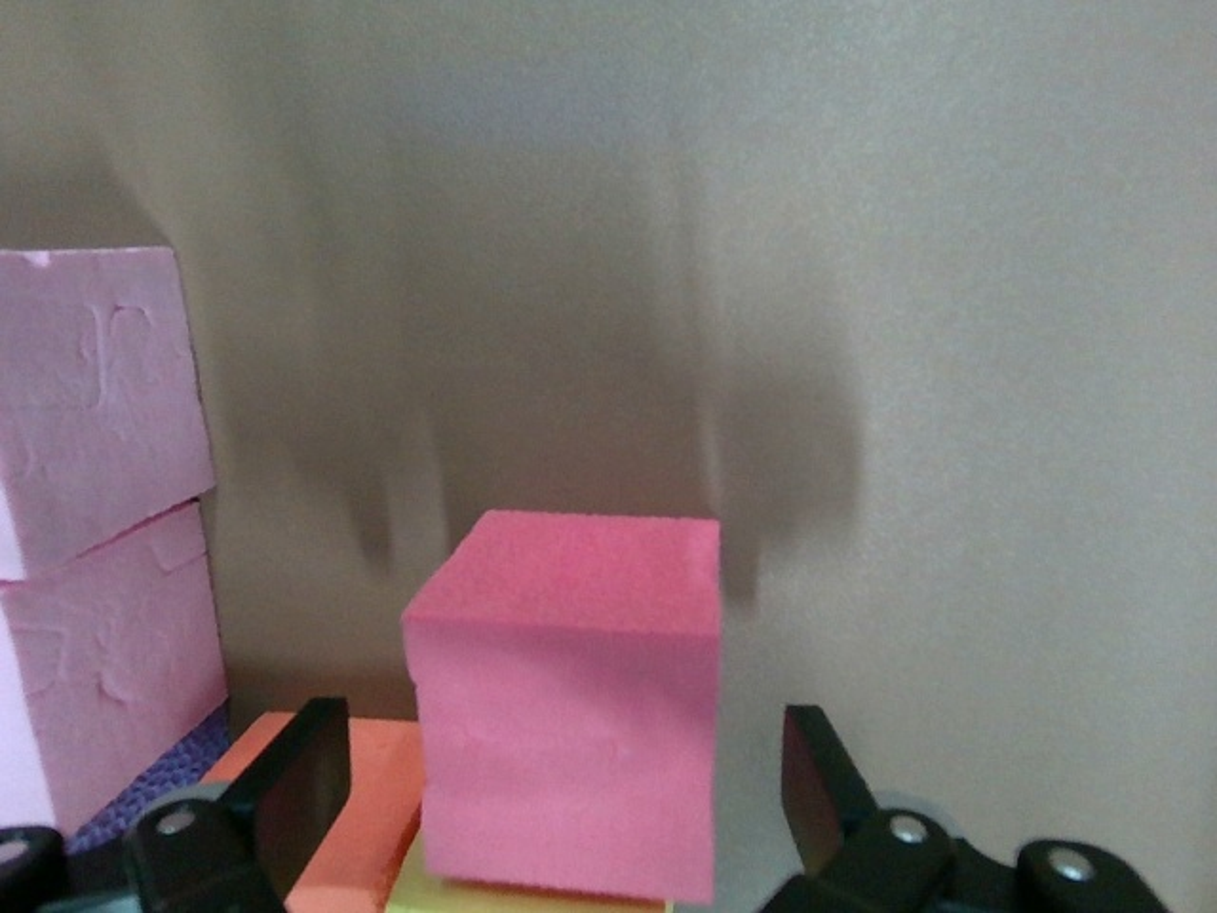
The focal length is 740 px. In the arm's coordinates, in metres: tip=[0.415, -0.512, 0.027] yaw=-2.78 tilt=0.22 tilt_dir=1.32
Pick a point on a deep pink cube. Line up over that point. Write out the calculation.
Deep pink cube: at (567, 710)
Spot straight below the gripper: (568, 743)
Offset right in the image ≈ 0.006 m
Offset up in the image ≈ 0.024 m
Image right, in the arm's axes = (cos(yaw), sin(yaw)) = (cos(-2.78), sin(-2.78)) = (-0.935, -0.354)
Image up, in the arm's axes = (-sin(yaw), cos(yaw)) = (0.354, -0.935)
Move = offset right * image right + offset up * image up = 0.006 * (-0.935, -0.354) + 0.024 * (0.354, -0.935) = (0.003, -0.025) m
Goal = tip + move = (0.415, -0.512) + (0.003, -0.025) = (0.418, -0.537) m
Distance to move = sqrt(0.003^2 + (-0.025)^2) = 0.025 m
Already lined up (within 0.02 m)? 0.025 >= 0.02, so no
